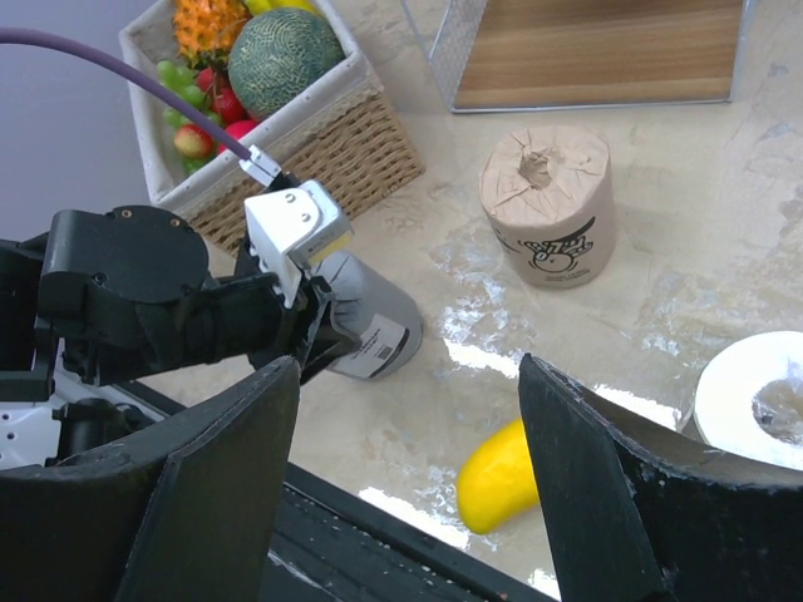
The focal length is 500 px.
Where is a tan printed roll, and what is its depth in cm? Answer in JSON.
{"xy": [547, 207], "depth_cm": 38.3}
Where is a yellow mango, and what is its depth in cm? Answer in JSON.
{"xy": [502, 477], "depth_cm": 38.3}
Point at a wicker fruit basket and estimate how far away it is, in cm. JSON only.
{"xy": [339, 151], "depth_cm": 52.0}
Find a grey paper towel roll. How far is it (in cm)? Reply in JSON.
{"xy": [372, 321], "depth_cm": 42.9}
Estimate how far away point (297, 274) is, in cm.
30.7
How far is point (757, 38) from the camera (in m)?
0.486
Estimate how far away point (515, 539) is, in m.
0.413
